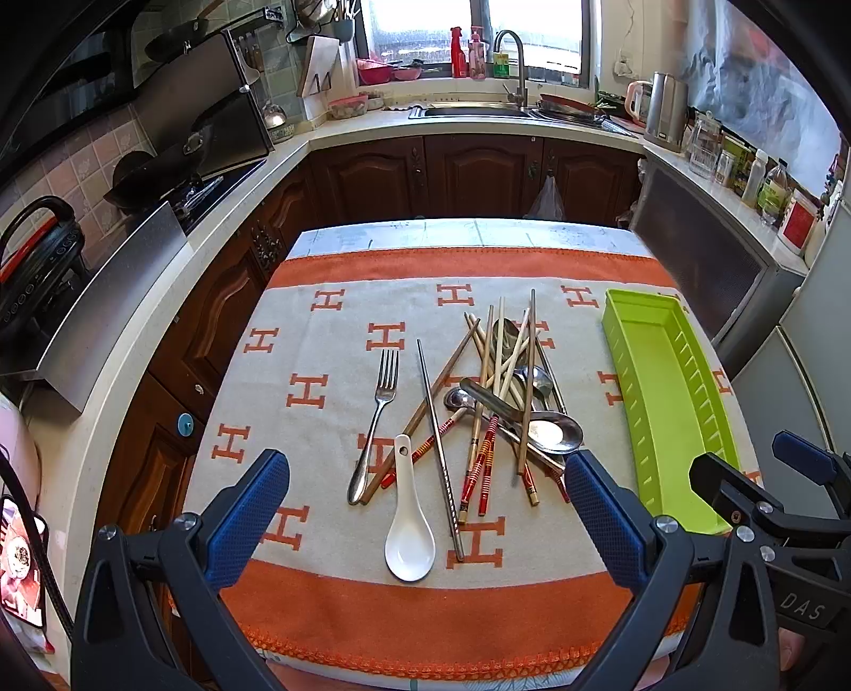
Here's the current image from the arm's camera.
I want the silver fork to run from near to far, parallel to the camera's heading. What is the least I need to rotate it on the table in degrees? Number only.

12

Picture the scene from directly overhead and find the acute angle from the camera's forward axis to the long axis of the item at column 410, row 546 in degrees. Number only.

6

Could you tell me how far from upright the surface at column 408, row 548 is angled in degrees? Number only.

80

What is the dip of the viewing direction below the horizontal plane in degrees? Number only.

49

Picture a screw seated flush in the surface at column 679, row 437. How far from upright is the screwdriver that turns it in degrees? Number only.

0

